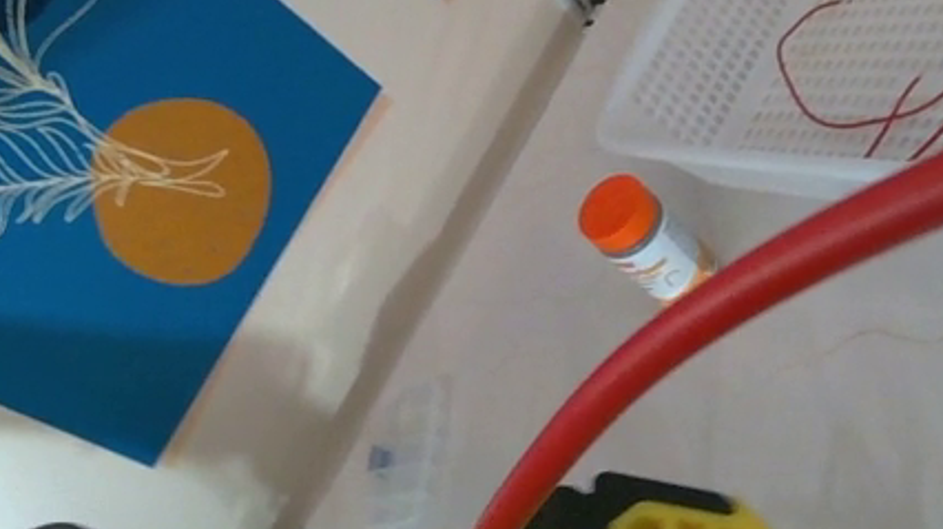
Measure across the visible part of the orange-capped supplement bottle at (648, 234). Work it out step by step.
Physical span ≈ 4.6 cm
Edges: (618, 265), (668, 215)
Apparent span = √((668 − 618)² + (265 − 215)²) = 71 px
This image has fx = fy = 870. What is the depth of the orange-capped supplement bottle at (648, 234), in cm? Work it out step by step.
Distance from the camera = focal length × physical span ÷ apparent span = 870 × 4.6 ÷ 71 = 56.4 cm
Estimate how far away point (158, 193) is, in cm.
73.6
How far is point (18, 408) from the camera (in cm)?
70.0
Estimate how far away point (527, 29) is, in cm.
93.8
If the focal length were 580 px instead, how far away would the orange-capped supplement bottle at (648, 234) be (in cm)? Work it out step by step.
Distance from the camera = focal length × physical span ÷ apparent span = 580 × 4.6 ÷ 71 = 37.6 cm
